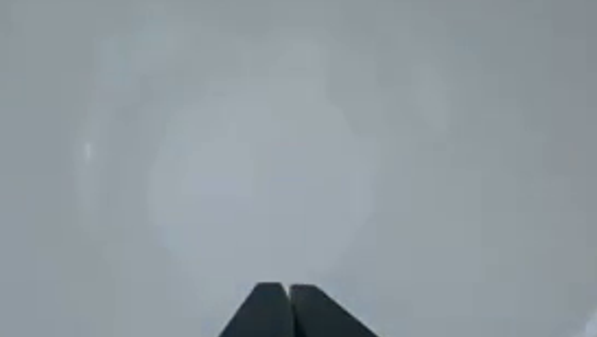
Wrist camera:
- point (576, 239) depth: 13.3 centimetres.
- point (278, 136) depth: 18.9 centimetres.
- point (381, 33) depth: 18.4 centimetres.
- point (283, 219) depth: 18.1 centimetres.
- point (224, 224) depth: 17.9 centimetres.
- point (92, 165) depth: 17.0 centimetres.
